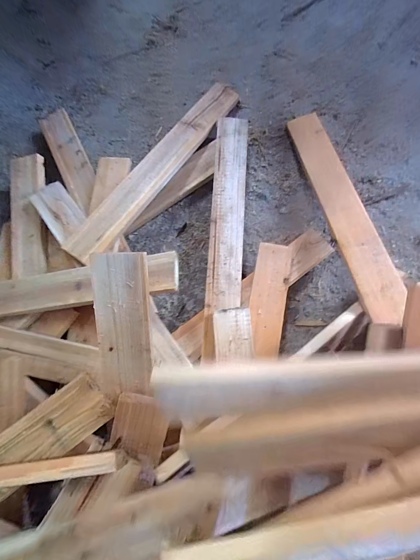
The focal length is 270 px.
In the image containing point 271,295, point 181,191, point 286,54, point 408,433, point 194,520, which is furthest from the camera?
point 286,54

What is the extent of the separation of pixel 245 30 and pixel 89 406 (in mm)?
802

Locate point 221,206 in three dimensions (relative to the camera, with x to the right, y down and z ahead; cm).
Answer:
(2.2, -13.9, 50.5)

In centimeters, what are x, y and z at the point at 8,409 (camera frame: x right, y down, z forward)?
(-27.6, 17.8, 36.5)

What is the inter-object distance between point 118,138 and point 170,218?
22.0 cm

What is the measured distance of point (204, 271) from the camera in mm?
535

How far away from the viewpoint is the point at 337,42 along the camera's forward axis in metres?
0.597

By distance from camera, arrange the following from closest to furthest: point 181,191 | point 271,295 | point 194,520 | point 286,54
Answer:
point 194,520 < point 271,295 < point 181,191 < point 286,54

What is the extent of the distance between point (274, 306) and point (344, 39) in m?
0.626

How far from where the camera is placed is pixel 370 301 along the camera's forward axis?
1.363 feet

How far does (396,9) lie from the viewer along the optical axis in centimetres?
59.8

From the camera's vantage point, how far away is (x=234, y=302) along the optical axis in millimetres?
465

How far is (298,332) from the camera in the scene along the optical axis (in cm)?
50.0

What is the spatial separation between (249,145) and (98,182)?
326 millimetres

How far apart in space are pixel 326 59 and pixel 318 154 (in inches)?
10.36

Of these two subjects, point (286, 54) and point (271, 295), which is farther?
point (286, 54)

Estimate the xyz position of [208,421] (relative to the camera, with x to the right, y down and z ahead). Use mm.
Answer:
(-1, 145, 274)

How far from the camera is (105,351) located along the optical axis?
31.6 centimetres

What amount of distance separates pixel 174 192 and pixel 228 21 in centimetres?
46.4

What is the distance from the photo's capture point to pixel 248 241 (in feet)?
1.773

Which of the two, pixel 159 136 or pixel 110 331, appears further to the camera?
pixel 159 136

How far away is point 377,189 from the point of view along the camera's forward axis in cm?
54.1

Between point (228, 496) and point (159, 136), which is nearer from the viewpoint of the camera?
point (228, 496)
